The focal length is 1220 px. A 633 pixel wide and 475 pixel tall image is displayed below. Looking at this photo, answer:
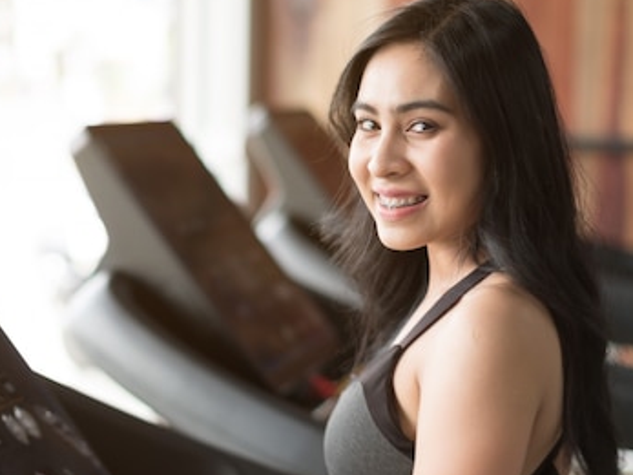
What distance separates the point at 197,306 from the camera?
244 centimetres

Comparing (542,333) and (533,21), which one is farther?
(533,21)

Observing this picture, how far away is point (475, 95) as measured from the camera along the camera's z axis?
1.30m

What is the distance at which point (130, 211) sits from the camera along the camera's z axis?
2.42 metres

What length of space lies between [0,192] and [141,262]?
3.71 ft

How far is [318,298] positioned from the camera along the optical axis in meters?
3.16

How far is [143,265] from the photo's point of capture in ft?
8.01

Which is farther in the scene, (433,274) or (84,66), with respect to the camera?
(84,66)

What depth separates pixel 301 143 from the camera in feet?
11.8

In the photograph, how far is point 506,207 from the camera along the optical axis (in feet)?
4.36

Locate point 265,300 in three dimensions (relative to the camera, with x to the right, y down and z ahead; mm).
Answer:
(-112, 138, 2674)

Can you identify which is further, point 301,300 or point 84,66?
point 84,66

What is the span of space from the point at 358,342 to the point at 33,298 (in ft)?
8.33

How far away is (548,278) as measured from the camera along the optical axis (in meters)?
1.32

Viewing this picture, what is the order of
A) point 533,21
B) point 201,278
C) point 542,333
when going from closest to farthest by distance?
point 542,333 → point 201,278 → point 533,21

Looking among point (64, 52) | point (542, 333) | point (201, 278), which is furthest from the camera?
point (64, 52)

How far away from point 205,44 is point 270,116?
115 cm

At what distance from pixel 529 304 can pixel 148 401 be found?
1114mm

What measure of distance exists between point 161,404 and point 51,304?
1965 millimetres

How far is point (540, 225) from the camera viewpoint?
4.41 feet

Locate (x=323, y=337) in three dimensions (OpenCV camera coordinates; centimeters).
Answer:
(2, 23, 280)

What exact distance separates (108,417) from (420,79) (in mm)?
788

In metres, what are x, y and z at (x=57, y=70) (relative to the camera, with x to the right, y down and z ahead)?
(-0.82, -0.53, 3.83)
